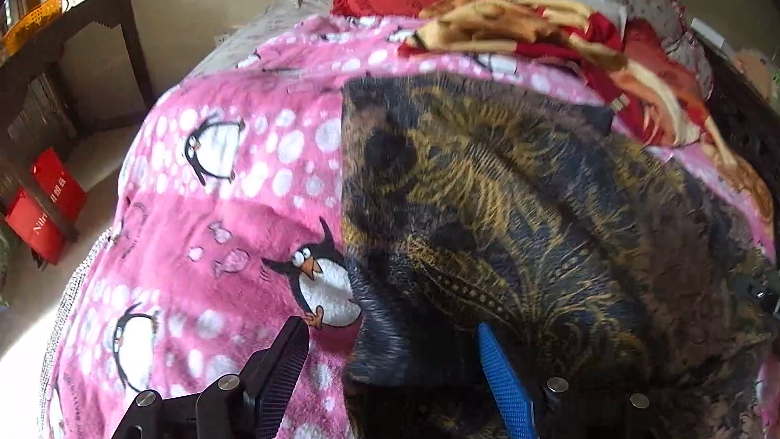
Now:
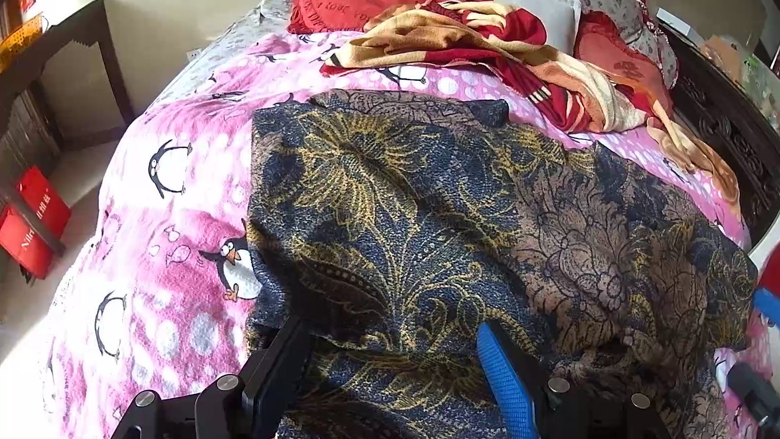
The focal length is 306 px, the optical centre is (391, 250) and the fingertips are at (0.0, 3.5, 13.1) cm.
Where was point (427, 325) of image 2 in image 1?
[562, 355]
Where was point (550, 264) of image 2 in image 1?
[660, 284]
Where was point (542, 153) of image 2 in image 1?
[647, 167]
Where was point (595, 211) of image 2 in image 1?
[688, 230]
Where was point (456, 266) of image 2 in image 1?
[595, 284]
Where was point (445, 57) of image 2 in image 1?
[536, 52]
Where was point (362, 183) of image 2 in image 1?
[497, 181]
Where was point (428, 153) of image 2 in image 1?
[557, 155]
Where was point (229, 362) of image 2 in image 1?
[312, 410]
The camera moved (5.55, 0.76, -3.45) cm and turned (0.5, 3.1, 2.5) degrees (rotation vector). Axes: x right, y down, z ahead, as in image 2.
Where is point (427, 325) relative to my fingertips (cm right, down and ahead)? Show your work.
In image 1: (562, 355)
Lens distortion: too large to triangulate
Estimated depth ~ 14.9 cm
Right of the camera ~ 1.8 cm
Down from the camera ~ 3.8 cm
Offset = (right, down, depth) - fingertips = (1.8, 3.8, 14.9) - (0.0, 3.5, 13.1) = (1.8, 0.3, 1.8) cm
Between the fingers? no
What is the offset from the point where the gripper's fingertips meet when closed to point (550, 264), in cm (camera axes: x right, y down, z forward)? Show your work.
In image 1: (660, 284)
Lens distortion: too large to triangulate
Estimated depth ~ 16.2 cm
Right of the camera ~ 9.3 cm
Down from the camera ~ 0.8 cm
Offset = (right, down, depth) - fingertips = (9.3, 0.8, 16.2) - (0.0, 3.5, 13.1) = (9.3, -2.7, 3.1) cm
Between the fingers? no
